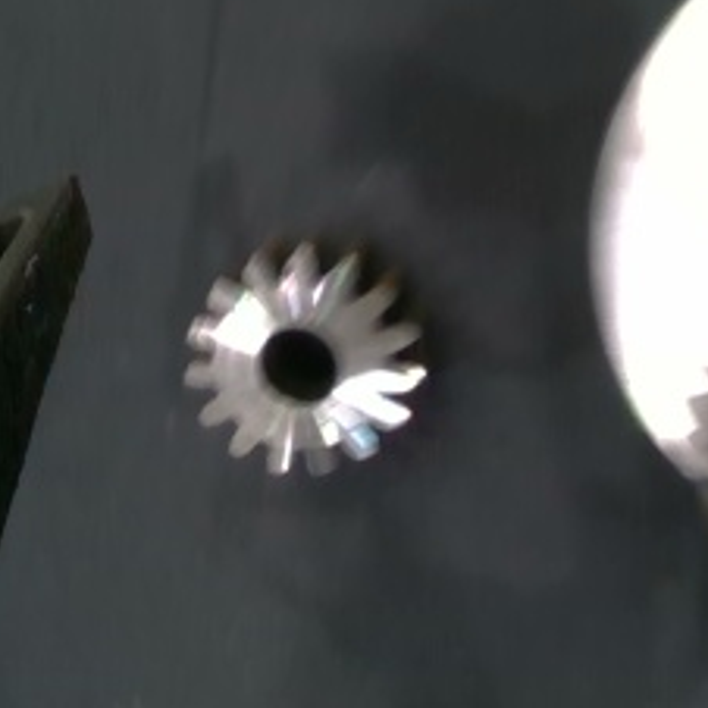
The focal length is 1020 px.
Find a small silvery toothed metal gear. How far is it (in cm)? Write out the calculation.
Position in the image: (308, 371)
Edge pixels: (185, 376), (415, 344)
Apparent size = √((415 − 185)² + (376 − 344)²) = 232 px
Physical size ≈ 4.2 cm
Distance = focal length × physical size ÷ apparent size = 1020 × 4.2 ÷ 232 = 18.5 cm
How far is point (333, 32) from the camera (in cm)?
19.6
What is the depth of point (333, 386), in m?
0.186
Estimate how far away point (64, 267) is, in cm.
11.8
